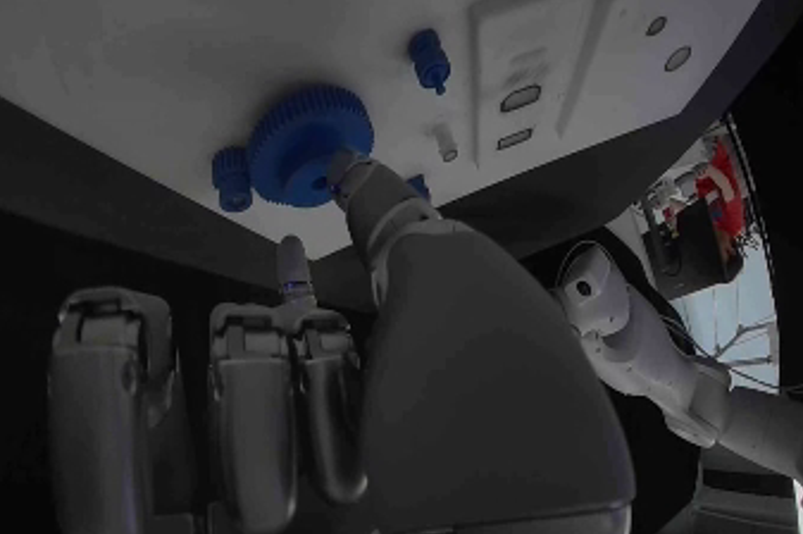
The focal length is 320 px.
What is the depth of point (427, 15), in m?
0.11
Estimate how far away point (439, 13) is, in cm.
10.8
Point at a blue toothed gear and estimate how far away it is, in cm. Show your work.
Location: (294, 144)
Edge pixels: (264, 196), (350, 94)
Span in the image = √((350 − 264)² + (196 − 94)²) = 133 px
Real span ≈ 5.7 cm
Depth = focal length × real span ÷ span in the image = 320 × 5.7 ÷ 133 = 13.7 cm
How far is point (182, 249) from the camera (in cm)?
22.0
